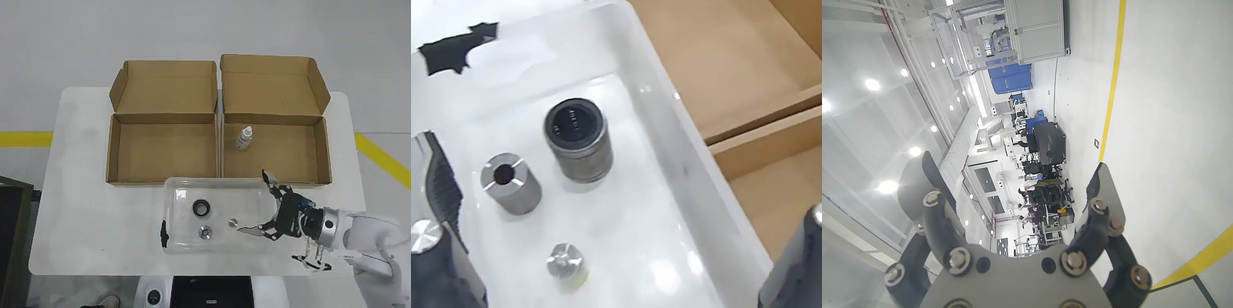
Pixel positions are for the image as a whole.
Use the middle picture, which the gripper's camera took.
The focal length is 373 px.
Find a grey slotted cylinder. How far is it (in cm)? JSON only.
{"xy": [511, 182], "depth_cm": 29.5}
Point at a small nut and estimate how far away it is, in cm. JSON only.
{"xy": [568, 264], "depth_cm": 27.0}
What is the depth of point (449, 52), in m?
0.31
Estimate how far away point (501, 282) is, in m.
0.30
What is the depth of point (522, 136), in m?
0.37
